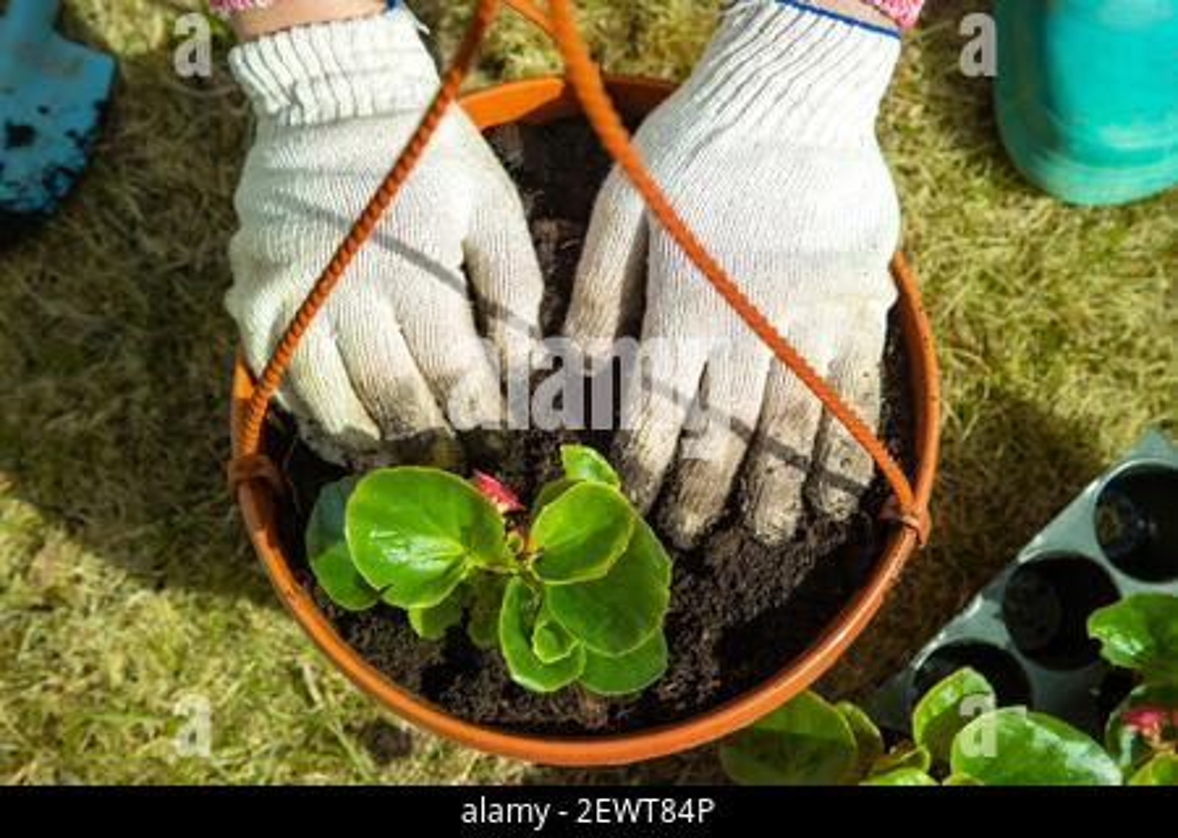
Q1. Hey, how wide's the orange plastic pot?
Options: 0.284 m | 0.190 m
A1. 0.284 m

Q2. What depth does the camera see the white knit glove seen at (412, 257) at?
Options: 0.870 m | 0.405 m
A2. 0.870 m

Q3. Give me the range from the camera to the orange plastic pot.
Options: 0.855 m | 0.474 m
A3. 0.855 m

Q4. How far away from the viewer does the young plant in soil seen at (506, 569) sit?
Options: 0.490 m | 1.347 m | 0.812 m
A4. 0.812 m

